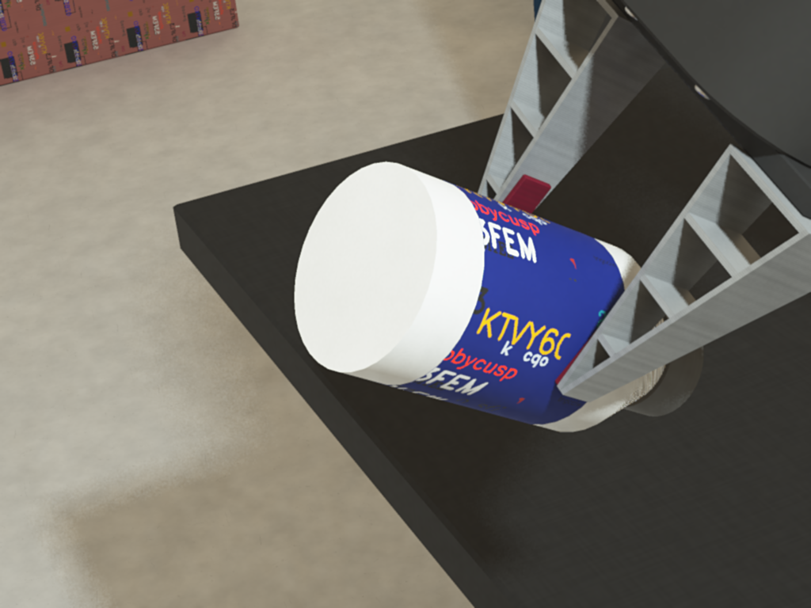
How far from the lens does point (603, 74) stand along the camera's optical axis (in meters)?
0.443

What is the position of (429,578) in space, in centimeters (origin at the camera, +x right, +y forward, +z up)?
(2.8, 202.2, -31.7)

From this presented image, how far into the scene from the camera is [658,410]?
0.476m

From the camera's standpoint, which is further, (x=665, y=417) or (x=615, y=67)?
(x=665, y=417)

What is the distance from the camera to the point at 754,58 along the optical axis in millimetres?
383

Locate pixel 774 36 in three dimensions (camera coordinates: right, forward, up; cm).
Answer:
(8.0, 38.1, 5.8)

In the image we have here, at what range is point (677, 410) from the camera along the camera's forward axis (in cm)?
74.2

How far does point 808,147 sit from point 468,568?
32.6 cm

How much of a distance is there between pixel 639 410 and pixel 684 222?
85mm

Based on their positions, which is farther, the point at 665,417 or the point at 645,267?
the point at 665,417

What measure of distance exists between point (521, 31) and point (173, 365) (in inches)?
53.02

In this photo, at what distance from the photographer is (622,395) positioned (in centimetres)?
44.4

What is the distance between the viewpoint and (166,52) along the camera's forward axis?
364.9 centimetres

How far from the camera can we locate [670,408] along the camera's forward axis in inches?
18.71

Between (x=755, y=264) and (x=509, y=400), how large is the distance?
77 millimetres

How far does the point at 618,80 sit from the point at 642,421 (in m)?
0.312

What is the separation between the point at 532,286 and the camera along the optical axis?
1.365 feet

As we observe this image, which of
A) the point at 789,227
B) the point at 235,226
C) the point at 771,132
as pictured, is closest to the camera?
the point at 771,132

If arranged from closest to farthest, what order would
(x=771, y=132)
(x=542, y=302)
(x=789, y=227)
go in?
(x=771, y=132)
(x=542, y=302)
(x=789, y=227)

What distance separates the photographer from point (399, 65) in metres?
3.452

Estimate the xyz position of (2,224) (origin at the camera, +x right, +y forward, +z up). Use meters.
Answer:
(-0.687, 2.988, 0.136)

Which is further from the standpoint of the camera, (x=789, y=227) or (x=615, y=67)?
(x=789, y=227)

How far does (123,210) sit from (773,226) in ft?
7.260
